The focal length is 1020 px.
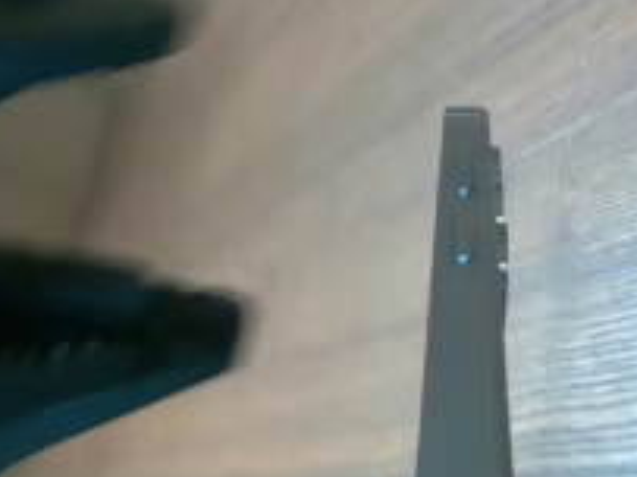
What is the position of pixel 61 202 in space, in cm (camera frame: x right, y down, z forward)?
(-21.4, -3.0, 90.2)

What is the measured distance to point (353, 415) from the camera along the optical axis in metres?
0.367

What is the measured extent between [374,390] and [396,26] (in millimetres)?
177

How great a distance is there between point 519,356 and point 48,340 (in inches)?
6.33

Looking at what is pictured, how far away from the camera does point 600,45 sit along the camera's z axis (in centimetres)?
30.9

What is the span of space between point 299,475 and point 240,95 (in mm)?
297

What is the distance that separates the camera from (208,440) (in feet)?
1.577

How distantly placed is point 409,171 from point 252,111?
0.219m

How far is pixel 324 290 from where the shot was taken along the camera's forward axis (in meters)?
0.427

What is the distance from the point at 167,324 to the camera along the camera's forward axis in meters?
0.158

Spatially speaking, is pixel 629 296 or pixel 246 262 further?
pixel 246 262

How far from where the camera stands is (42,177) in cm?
90.0

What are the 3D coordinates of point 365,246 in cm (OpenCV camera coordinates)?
(2.0, 0.3, 40.8)

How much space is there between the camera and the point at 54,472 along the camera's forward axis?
0.694 m

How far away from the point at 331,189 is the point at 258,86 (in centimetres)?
16.5

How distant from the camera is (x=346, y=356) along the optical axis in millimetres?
389

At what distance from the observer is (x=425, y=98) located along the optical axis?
40.4 cm

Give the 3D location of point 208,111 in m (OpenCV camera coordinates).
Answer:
(-0.068, -0.082, 0.677)
